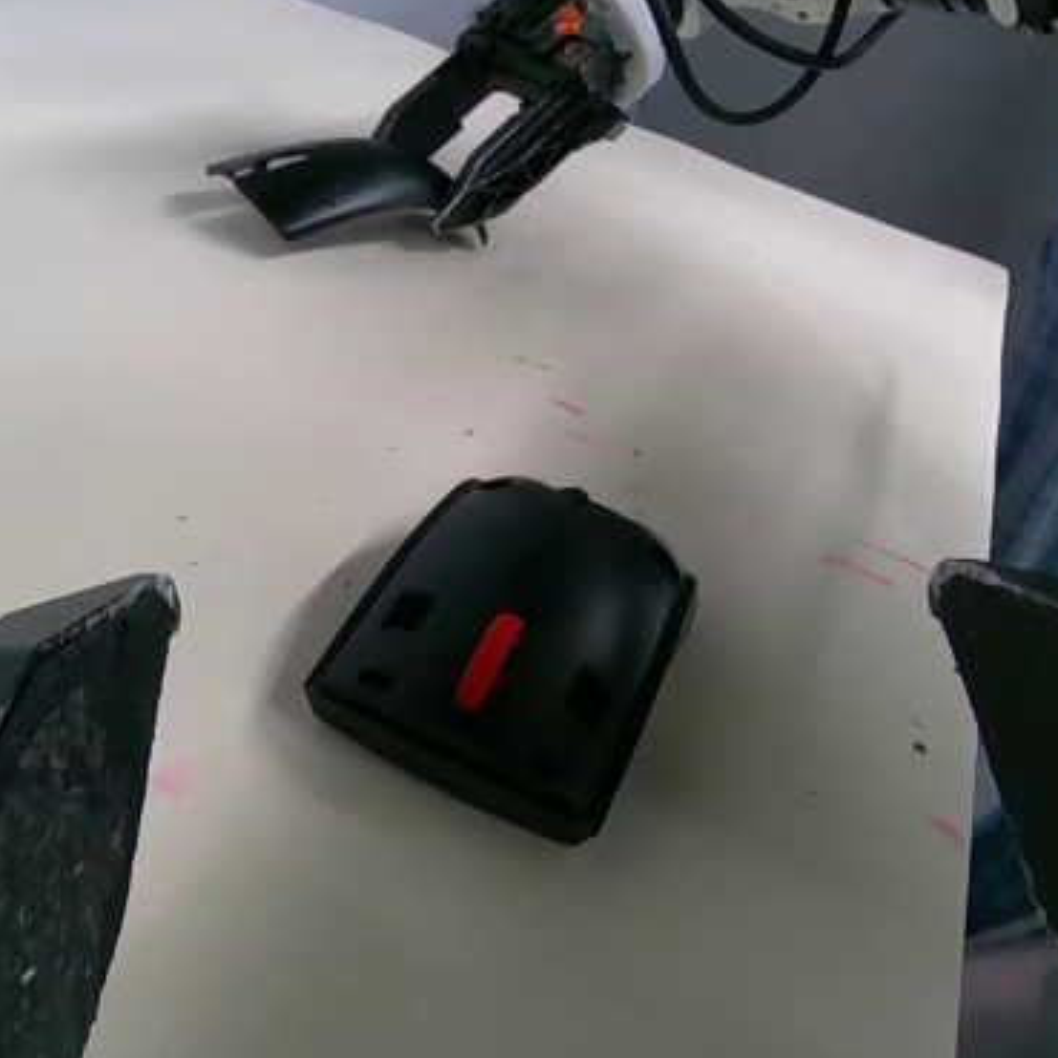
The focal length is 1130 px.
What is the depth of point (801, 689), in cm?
25.7
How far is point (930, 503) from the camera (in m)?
0.365
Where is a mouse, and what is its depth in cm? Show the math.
Pixel: (503, 658)
Edges: (379, 573), (651, 709)
Size in pixels = sqrt((651 - 379)**2 + (709 - 573)**2) = 304 px
Actual size ~ 5.8 cm
Distance = focal length * actual size / size in pixels = 1130 * 5.8 / 304 = 21.6 cm
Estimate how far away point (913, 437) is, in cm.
40.9
